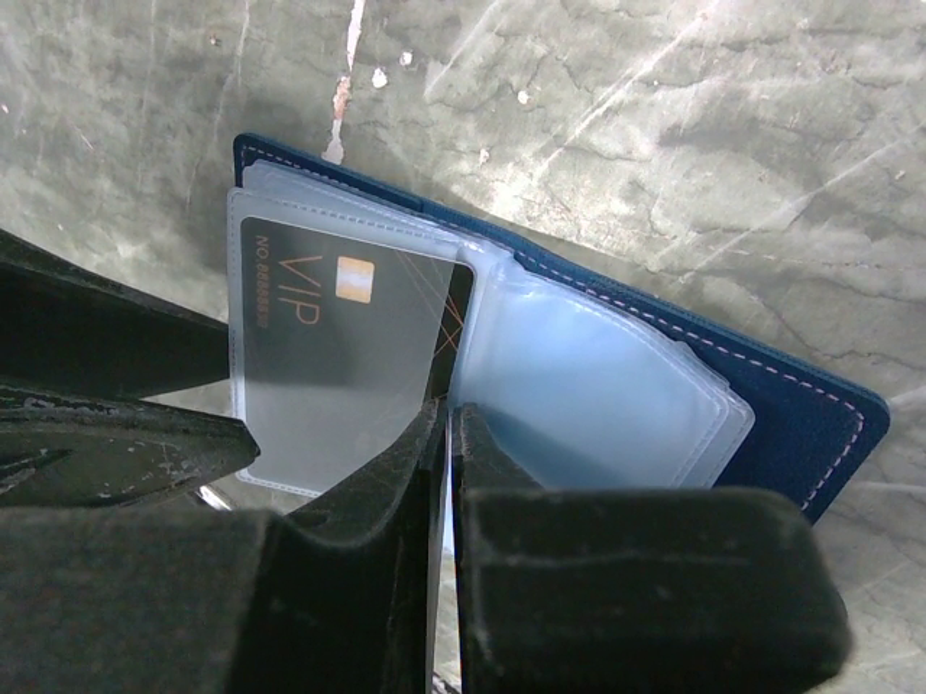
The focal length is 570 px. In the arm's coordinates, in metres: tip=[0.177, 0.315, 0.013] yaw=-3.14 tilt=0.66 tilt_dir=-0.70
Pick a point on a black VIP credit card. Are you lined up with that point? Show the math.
Black VIP credit card: at (352, 321)
Where the gripper would land if it went straight down: (471, 398)
Gap right in the picture ≈ -0.024 m
Gap up in the picture ≈ 0.023 m
Picture right, in the arm's axes = (cos(yaw), sin(yaw)) = (cos(-3.14), sin(-3.14)) = (-1.000, -0.002)
Picture up, in the arm's axes = (-sin(yaw), cos(yaw)) = (0.002, -1.000)
Move = gap right × picture right + gap up × picture up = -0.024 × (-1.000, -0.002) + 0.023 × (0.002, -1.000) = (0.024, -0.023) m
Goal = tip + move = (0.177, 0.315) + (0.024, -0.023) = (0.201, 0.292) m
Distance to move = √(0.024² + (-0.023)²) = 0.033 m
Lined up (within 0.02 m)? 0.033 ≥ 0.02, so no
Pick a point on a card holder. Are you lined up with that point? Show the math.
Card holder: at (818, 425)
Where the gripper would land if it went straight down: (471, 398)
Gap right in the picture ≈ 0.078 m
Gap up in the picture ≈ 0.020 m (as if seen from straight overhead; perspective puts the point's pixel below the landing spot)
Picture right, in the arm's axes = (cos(yaw), sin(yaw)) = (cos(-3.14), sin(-3.14)) = (-1.000, -0.002)
Picture up, in the arm's axes = (-sin(yaw), cos(yaw)) = (0.002, -1.000)
Move = gap right × picture right + gap up × picture up = 0.078 × (-1.000, -0.002) + 0.020 × (0.002, -1.000) = (-0.078, -0.020) m
Goal = tip + move = (0.177, 0.315) + (-0.078, -0.020) = (0.099, 0.295) m
Distance to move = √((-0.078)² + (-0.020)²) = 0.081 m
Lined up (within 0.02 m)? 0.081 ≥ 0.02, so no
